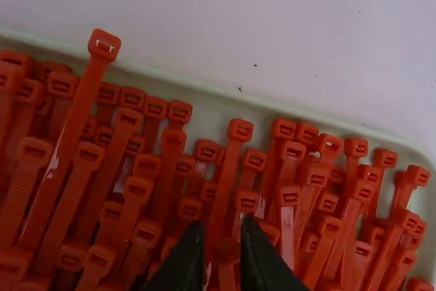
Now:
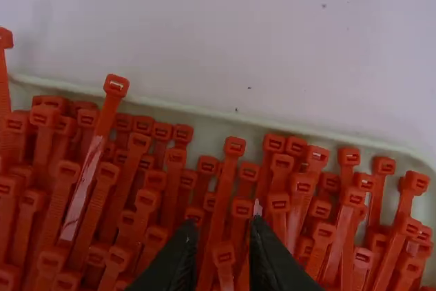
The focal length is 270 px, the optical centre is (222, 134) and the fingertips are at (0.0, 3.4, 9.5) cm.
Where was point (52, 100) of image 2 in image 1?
[12, 57]
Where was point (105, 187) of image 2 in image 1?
[85, 172]
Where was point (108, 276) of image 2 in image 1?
[87, 282]
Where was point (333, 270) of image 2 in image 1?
[334, 266]
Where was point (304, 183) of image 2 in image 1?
[318, 175]
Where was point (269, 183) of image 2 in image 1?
[278, 174]
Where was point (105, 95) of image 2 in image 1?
[89, 56]
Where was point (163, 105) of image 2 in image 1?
[159, 76]
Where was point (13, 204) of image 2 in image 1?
out of view
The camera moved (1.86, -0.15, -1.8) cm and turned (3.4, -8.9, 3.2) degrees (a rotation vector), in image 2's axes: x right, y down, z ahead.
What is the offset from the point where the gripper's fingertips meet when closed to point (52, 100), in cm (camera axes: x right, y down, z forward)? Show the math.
Same point in image 1: (12, 57)
Lens distortion: small
Without the rotation = (12, 57) rotated by (-3.4, 8.9, -3.2) degrees = (72, 90)
Parallax in x = 72 − 52 = 20 px
Pixels from centre = 72 − 222 = -150 px
Depth = (focal length × move right − pixels from centre × move ahead) ÷ parallax = (270 × 1.86 − (-150) × (-1.8)) ÷ 20 = (502.2 − 270) ÷ 20 = 232.2 ÷ 20 = 11.6 cm
Right of the camera = (x − centre x) × depth ÷ focal length = (52 − 222) × 11.6 ÷ 270 = -7.3 cm
Down from the camera = (y − centre y) × depth ÷ focal length = (100 − 134) × 11.6 ÷ 270 = -1.5 cm
Offset = (right, down, depth) − fingertips = (-7.3, -1.5, 11.6) − (0.0, 3.4, 9.5) = (-7.3, -4.9, 2.1) cm
Between the fingers? no
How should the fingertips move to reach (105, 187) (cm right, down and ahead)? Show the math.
Same point in image 1: (85, 172)
Lens distortion: small
Without the rotation = (85, 172) rotated by (-3.4, 8.9, -3.2) degrees = (136, 192)
Parallax in x = 136 − 105 = 31 px
Pixels from centre = 136 − 222 = -86 px
Depth = (focal length × move right − pixels from centre × move ahead) ÷ parallax = (270 × 1.86 − (-86) × (-1.8)) ÷ 31 = (502.2 − 154.8) ÷ 31 = 347.4 ÷ 31 = 11.2 cm
Right of the camera = (x − centre x) × depth ÷ focal length = (105 − 222) × 11.2 ÷ 270 = -4.9 cm
Down from the camera = (y − centre y) × depth ÷ focal length = (187 − 134) × 11.2 ÷ 270 = 2.2 cm
Offset = (right, down, depth) − fingertips = (-4.9, 2.2, 11.2) − (0.0, 3.4, 9.5) = (-4.9, -1.2, 1.7) cm
Between the fingers? no
